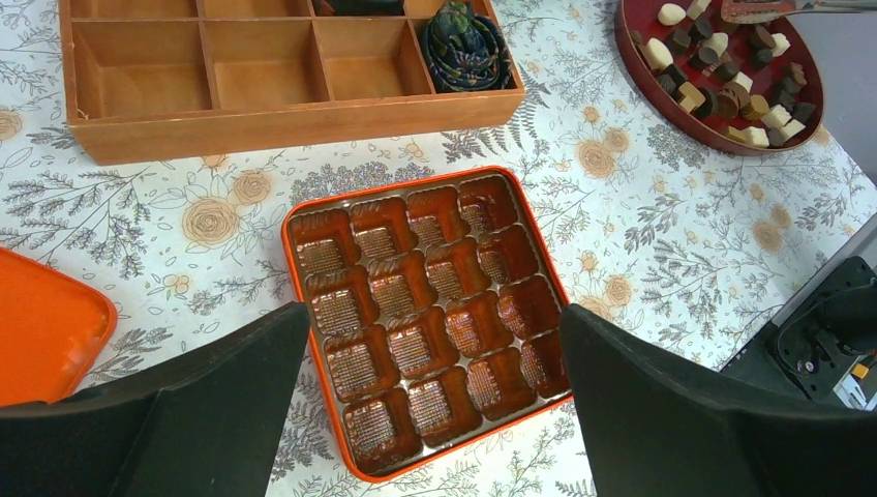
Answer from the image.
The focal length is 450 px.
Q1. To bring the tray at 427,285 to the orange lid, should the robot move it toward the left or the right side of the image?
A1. left

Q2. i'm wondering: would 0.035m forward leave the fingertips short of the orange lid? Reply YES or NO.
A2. YES

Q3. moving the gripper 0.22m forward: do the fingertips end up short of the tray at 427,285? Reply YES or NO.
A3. NO

